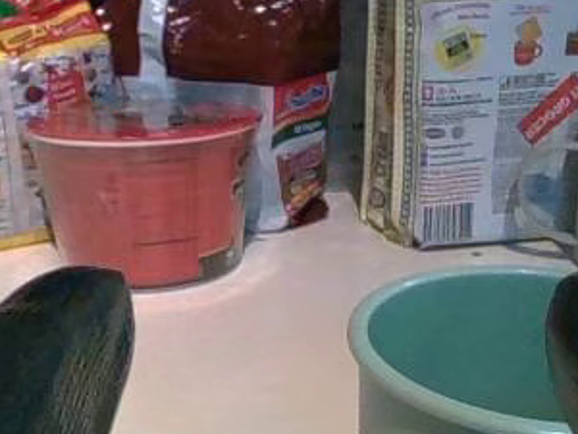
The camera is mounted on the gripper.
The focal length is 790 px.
Measured from the camera, the spot at <526, 27> is 42.3 cm away.
The spot at <303, 33> has a depth from the camera of 48.1 cm.
The camera sees the spot at <521, 110> at a depth of 44.0 cm.
The camera is separated from the spot at <480, 14> by 41.7 cm.
Of the spot at <176, 0> and the spot at <368, 406>, the one sitting further away is the spot at <176, 0>.
The depth of the spot at <291, 31> is 47.7 cm.
